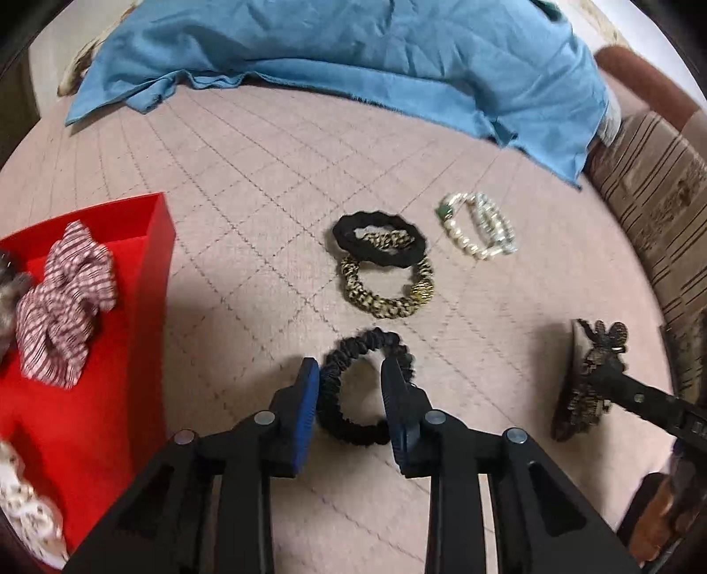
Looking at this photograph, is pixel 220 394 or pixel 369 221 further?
pixel 369 221

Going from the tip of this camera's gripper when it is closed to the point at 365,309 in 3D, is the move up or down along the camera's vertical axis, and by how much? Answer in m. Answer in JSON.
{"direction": "up", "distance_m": 0.027}

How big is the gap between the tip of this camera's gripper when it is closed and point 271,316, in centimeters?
4.7

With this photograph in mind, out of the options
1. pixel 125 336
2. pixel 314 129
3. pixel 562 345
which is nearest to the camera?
pixel 125 336

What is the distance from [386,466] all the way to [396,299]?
9.0 cm

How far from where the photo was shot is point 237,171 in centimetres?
18.0

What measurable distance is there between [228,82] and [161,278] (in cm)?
33.6

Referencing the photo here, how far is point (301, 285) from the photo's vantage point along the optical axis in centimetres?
14.7

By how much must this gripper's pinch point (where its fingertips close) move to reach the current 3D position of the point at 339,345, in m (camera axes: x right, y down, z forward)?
(-0.006, -0.009, 0.006)

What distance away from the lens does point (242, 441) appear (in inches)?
2.55

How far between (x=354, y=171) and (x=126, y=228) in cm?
17.5

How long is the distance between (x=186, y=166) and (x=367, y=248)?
6.58 inches

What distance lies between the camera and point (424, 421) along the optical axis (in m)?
0.074

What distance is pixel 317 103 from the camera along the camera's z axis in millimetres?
264

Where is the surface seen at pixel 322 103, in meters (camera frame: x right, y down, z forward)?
(-0.034, -0.230, 0.264)

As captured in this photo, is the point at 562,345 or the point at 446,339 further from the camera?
the point at 562,345

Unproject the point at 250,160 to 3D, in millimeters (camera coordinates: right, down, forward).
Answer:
(-81, -110, 189)

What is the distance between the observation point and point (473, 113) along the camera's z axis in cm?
34.1

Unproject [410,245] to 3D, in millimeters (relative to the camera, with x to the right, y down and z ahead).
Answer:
(37, -32, 165)

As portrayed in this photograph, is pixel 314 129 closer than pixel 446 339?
No

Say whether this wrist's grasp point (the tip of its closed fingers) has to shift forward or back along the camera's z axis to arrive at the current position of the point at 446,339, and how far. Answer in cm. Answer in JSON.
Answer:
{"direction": "forward", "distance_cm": 2.3}

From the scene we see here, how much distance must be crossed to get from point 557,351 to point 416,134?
0.269 metres

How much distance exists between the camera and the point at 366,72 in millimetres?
284

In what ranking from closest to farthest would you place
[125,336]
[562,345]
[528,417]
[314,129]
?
[125,336]
[528,417]
[562,345]
[314,129]

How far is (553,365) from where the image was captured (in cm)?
16.3

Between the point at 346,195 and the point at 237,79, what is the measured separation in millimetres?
292

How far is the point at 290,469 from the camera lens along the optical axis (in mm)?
62
